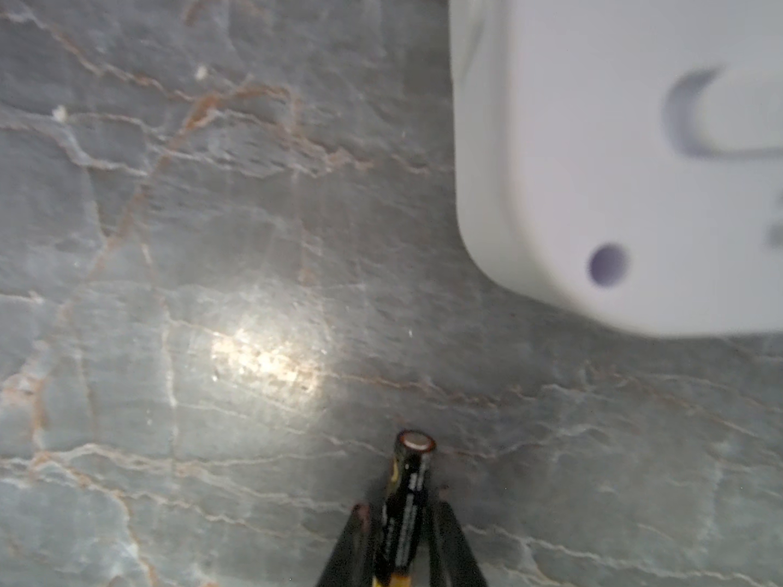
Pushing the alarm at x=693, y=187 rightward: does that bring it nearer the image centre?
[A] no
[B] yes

A

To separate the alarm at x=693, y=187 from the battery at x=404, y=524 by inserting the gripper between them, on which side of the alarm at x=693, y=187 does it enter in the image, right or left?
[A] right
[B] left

B

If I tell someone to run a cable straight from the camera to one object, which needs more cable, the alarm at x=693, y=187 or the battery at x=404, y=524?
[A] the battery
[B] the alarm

A

